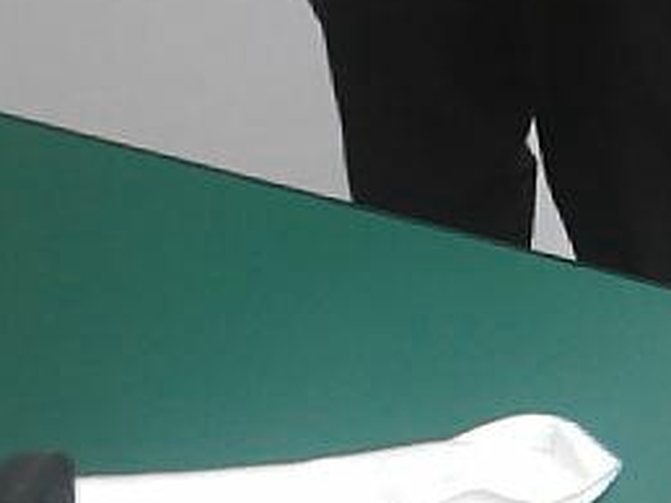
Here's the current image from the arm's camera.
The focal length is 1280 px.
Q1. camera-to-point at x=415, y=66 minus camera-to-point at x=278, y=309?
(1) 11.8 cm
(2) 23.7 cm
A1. (2) 23.7 cm

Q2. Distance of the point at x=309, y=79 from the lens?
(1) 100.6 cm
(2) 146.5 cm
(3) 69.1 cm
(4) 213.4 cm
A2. (2) 146.5 cm

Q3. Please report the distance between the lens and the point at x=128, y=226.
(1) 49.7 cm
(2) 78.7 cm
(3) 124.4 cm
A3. (1) 49.7 cm

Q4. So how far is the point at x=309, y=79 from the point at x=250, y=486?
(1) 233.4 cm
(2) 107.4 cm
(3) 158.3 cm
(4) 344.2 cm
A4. (2) 107.4 cm

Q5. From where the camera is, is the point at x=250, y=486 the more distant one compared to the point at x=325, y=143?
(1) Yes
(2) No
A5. (2) No

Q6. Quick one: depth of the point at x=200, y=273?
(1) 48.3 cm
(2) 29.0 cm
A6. (1) 48.3 cm

